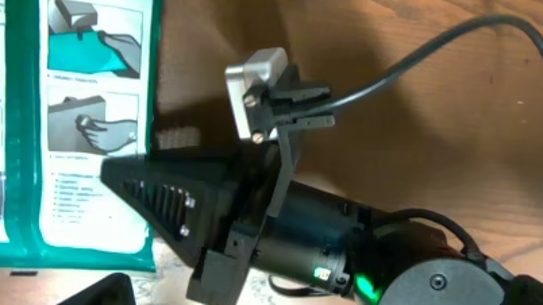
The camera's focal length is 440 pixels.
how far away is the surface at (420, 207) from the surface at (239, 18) approx 209 millimetres
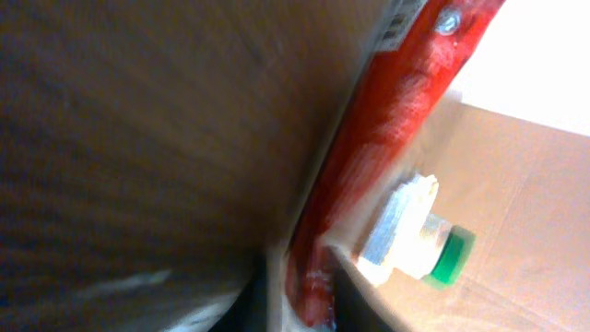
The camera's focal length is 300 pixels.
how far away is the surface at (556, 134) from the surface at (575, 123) approx 47 millimetres
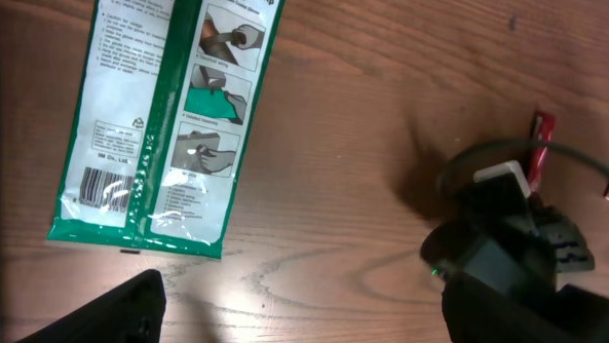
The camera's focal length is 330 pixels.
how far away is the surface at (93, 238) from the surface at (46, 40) approx 156 millimetres
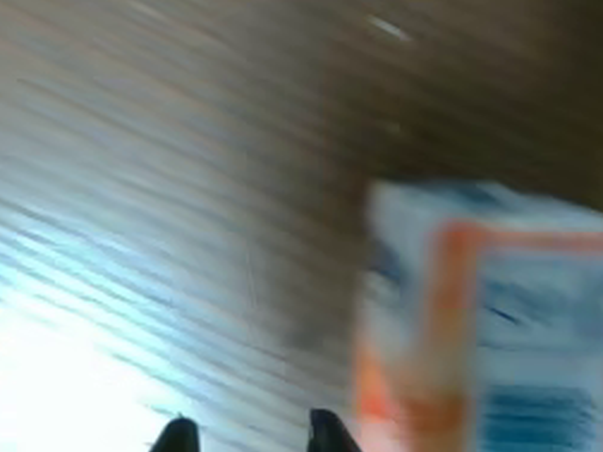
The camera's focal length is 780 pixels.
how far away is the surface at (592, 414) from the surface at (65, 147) approx 98 millimetres
